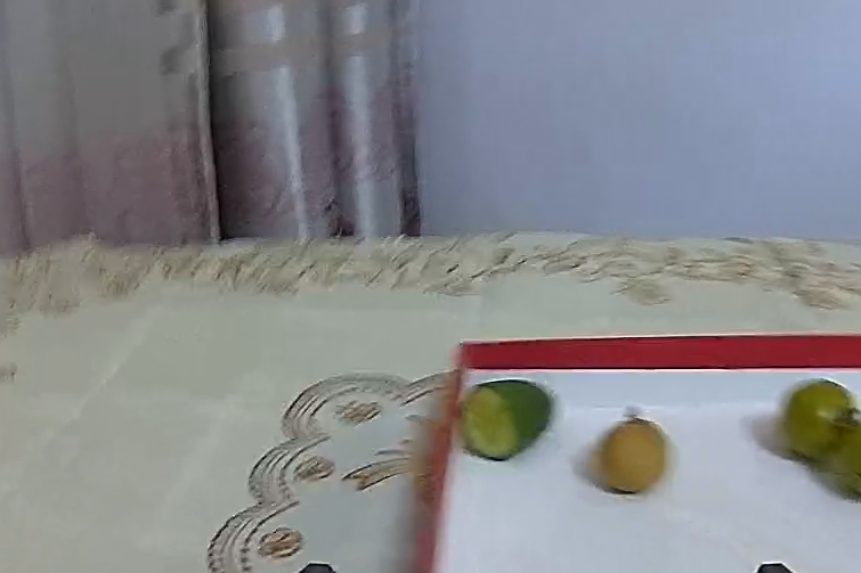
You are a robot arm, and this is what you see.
1. How far should the jaws open to grab the small tan fruit @ (x=633, y=452) in inches?
1.1
